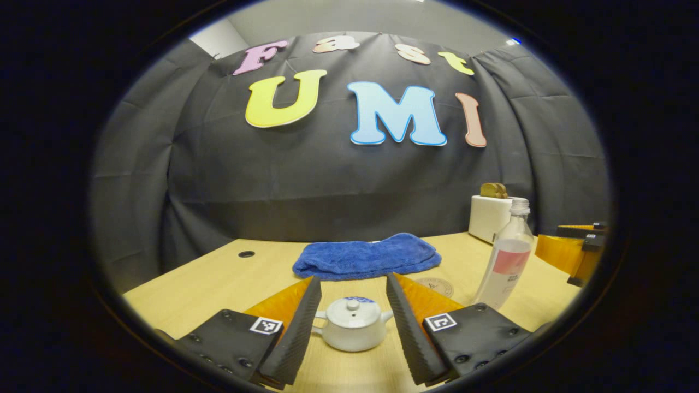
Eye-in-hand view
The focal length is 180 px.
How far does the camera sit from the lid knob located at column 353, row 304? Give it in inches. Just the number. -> 6.4
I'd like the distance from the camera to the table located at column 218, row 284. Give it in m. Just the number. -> 0.272
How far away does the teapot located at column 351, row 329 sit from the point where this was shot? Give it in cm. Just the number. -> 13.7
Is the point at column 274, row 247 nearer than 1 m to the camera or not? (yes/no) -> Yes
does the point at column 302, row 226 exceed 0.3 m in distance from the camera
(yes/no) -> Yes
